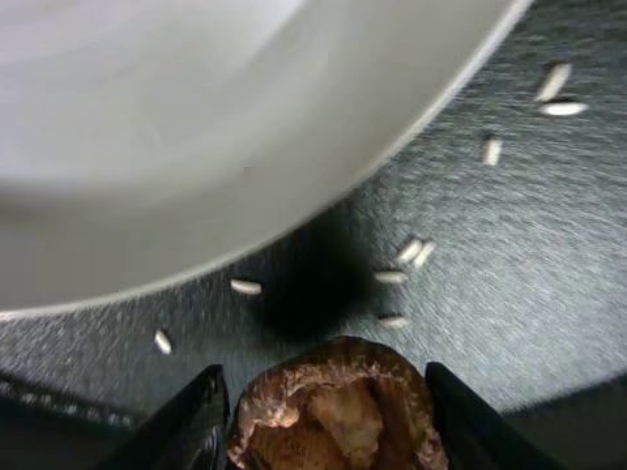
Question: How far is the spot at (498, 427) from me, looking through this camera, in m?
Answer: 0.064 metres.

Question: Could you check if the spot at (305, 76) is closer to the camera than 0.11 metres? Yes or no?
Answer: Yes.

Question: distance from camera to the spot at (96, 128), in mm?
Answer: 78 millimetres.

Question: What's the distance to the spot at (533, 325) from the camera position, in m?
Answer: 0.107 metres.

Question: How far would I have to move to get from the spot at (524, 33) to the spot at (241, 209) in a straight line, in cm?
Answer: 6.0 centimetres.

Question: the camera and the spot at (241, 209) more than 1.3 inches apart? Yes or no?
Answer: Yes.

